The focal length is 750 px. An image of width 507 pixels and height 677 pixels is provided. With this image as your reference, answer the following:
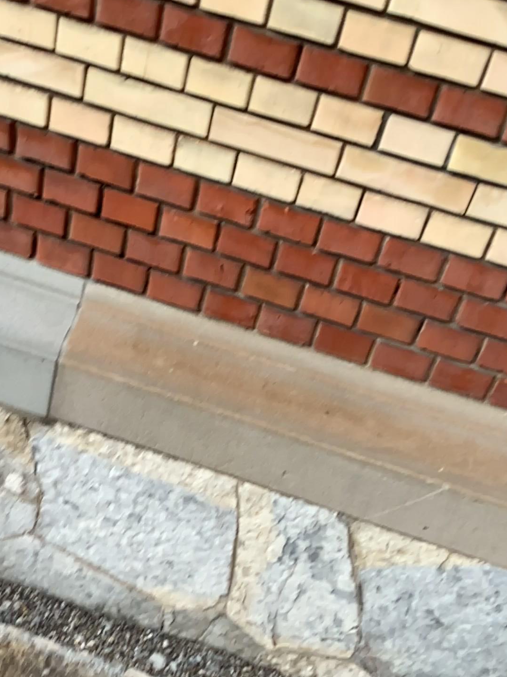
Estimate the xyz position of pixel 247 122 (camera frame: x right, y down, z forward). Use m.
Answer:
(-0.01, -0.40, 1.39)

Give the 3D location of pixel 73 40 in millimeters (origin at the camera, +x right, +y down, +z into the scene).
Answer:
(-333, -551, 1380)

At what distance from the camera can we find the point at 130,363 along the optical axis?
62.3 inches

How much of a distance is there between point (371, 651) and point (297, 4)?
143 centimetres

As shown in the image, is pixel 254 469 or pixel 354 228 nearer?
pixel 354 228

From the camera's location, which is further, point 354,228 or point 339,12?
point 354,228

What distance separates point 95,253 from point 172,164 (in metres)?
0.26

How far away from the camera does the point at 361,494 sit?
5.22 ft

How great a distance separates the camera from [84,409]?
63.8 inches

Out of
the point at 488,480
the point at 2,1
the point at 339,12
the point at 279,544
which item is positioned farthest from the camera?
the point at 279,544

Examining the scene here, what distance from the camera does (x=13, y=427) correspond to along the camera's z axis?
1.70 metres

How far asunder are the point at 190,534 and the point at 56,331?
0.56 m

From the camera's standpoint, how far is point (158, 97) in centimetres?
140

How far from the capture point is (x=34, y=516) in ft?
5.89

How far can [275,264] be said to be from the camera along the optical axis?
1.51 metres

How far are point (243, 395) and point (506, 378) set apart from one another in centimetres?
54

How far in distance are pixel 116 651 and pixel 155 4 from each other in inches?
56.9

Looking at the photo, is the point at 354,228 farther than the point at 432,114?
Yes

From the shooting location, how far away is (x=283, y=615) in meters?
1.80

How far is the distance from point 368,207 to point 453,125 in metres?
0.21

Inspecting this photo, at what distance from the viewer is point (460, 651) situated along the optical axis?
1743 mm

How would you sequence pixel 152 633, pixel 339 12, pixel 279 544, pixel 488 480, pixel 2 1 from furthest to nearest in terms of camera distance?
pixel 152 633
pixel 279 544
pixel 488 480
pixel 2 1
pixel 339 12

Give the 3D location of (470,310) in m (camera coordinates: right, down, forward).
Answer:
(0.43, -0.06, 1.48)
